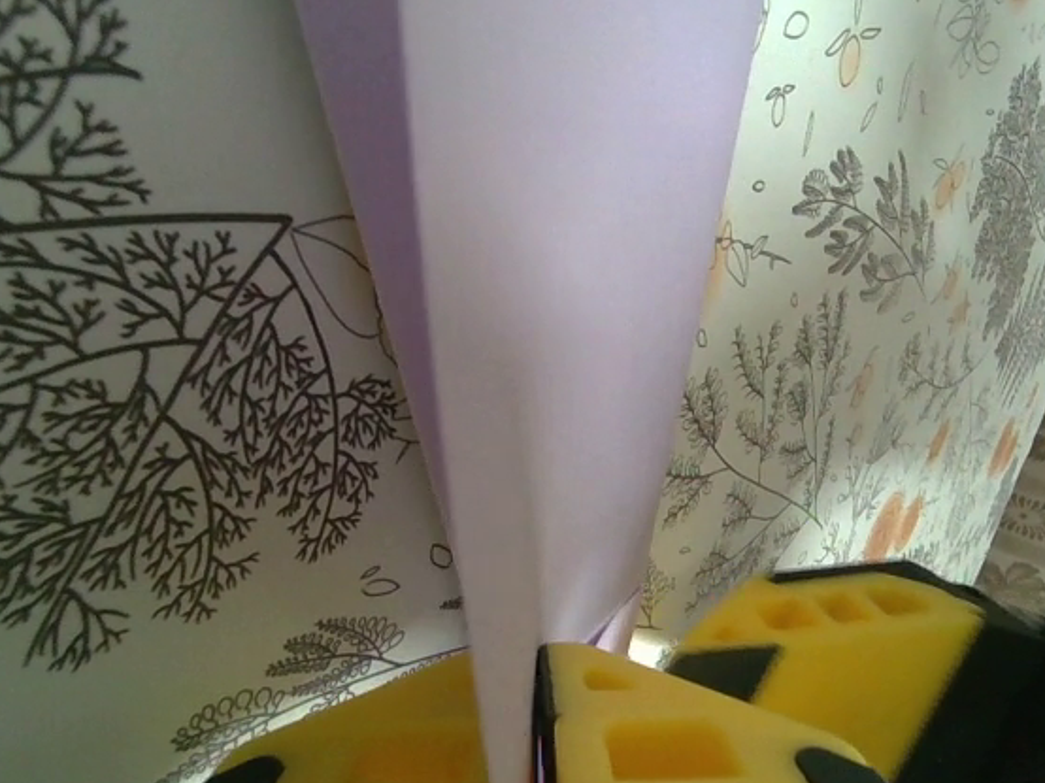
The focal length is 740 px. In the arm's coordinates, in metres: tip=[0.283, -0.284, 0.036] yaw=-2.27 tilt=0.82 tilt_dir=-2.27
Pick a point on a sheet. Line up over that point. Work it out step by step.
Sheet: pixel (557, 272)
Spot straight below the gripper: (433, 601)
Offset right in the image ~ 0.020 m
Offset up in the image ~ 0.046 m
Image right, in the arm's axes = (cos(yaw), sin(yaw)) = (cos(-2.27), sin(-2.27)) = (-0.644, -0.765)
Image up, in the arm's axes = (-sin(yaw), cos(yaw)) = (0.765, -0.644)
Move = offset right * image right + offset up * image up = 0.020 * (-0.644, -0.765) + 0.046 * (0.765, -0.644) = (0.022, -0.045) m
Target = tip + move = (0.283, -0.284) + (0.022, -0.045) = (0.305, -0.329) m
Distance to move = sqrt(0.022**2 + (-0.045)**2) = 0.050 m
Lined up before moving (within 0.02 m)? 0.050 >= 0.02, so no
